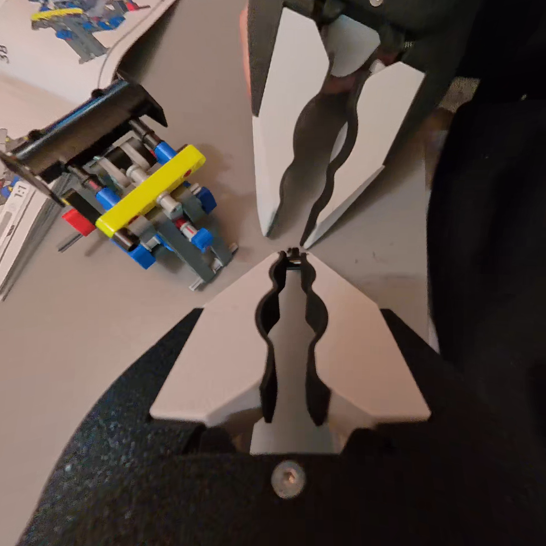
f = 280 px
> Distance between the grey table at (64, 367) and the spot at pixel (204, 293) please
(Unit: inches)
3.6 in
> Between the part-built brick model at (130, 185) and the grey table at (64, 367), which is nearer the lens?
the part-built brick model
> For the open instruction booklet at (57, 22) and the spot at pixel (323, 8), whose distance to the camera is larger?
the open instruction booklet at (57, 22)
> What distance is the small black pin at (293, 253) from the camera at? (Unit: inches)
6.1 in
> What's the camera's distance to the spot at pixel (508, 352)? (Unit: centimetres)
15.8 cm
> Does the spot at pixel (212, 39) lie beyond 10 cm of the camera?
yes
